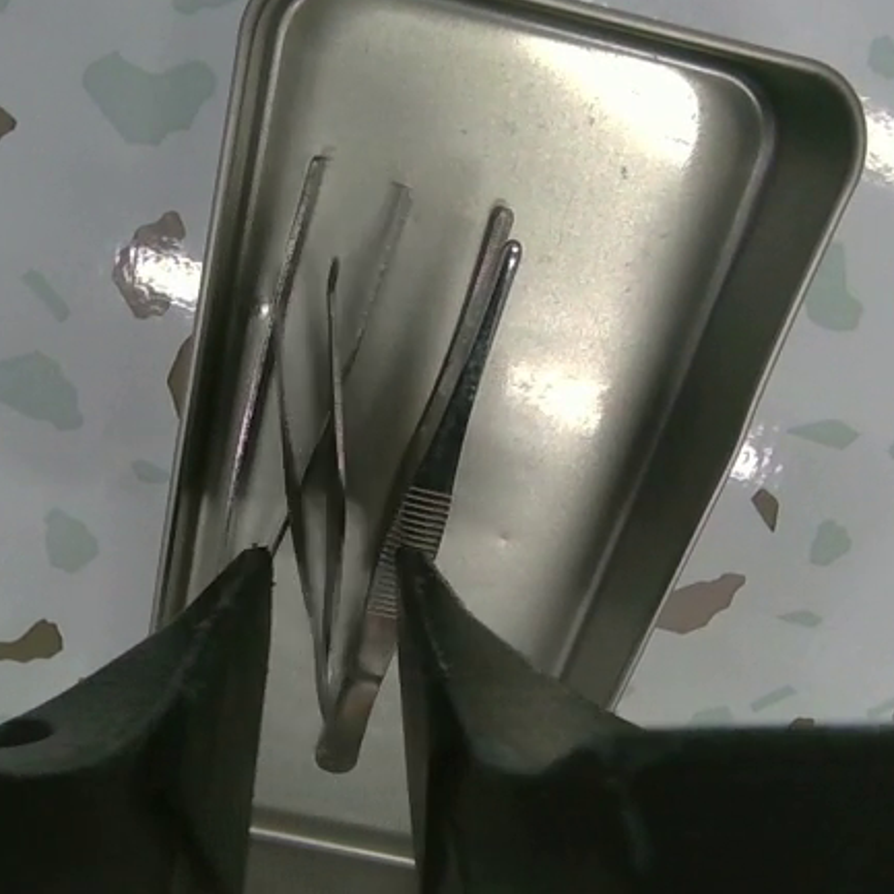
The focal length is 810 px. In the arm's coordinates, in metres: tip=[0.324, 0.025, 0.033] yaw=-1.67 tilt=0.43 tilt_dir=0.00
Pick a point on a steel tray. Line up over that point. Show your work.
Steel tray: at (672, 166)
Spot straight below the gripper: (344, 508)
Offset right in the picture ≈ 0.057 m
Offset up in the picture ≈ 0.068 m
Picture right, in the arm's axes = (cos(yaw), sin(yaw)) = (cos(-1.67), sin(-1.67)) = (-0.099, -0.995)
Picture up, in the arm's axes = (-sin(yaw), cos(yaw)) = (0.995, -0.099)
Move = offset right × picture right + offset up × picture up = 0.057 × (-0.099, -0.995) + 0.068 × (0.995, -0.099) = (0.062, -0.063) m
New position = tip + move = (0.324, 0.025) + (0.062, -0.063) = (0.386, -0.038) m
Distance to move = √(0.062² + (-0.063)²) = 0.088 m
Lined up already (within 0.02 m)? 0.088 ≥ 0.02, so no
